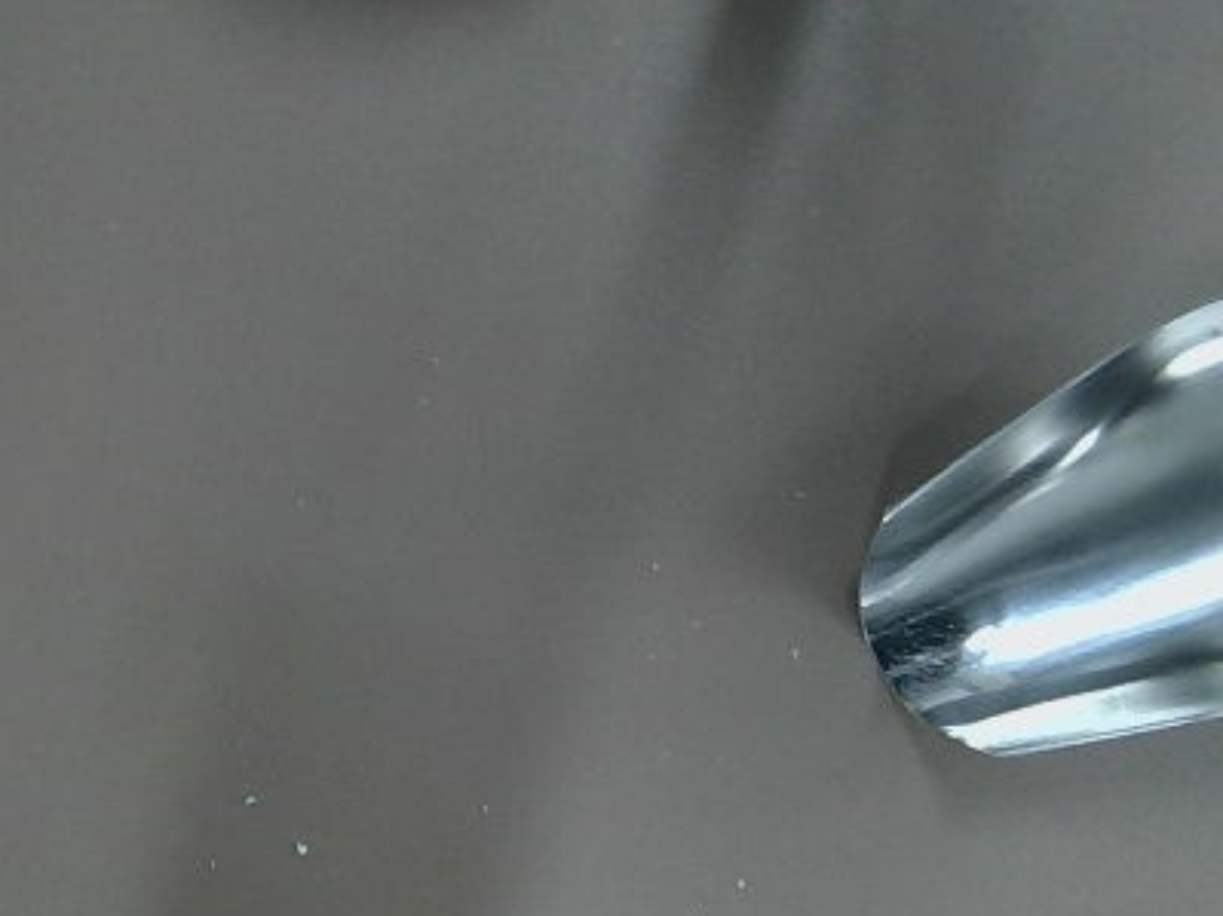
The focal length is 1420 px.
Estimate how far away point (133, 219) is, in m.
0.400
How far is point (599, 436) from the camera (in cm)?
38.7
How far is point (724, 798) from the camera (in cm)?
37.9
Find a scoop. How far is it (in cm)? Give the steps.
Location: (1218, 528)
Opposite edges: (1132, 346), (1214, 713)
Span in pixels = √((1214 − 1132)² + (713 − 346)²) = 376 px
Real span ≈ 9.4 cm
Distance from the camera = focal length × real span ÷ span in pixels = 1420 × 9.4 ÷ 376 = 35.5 cm
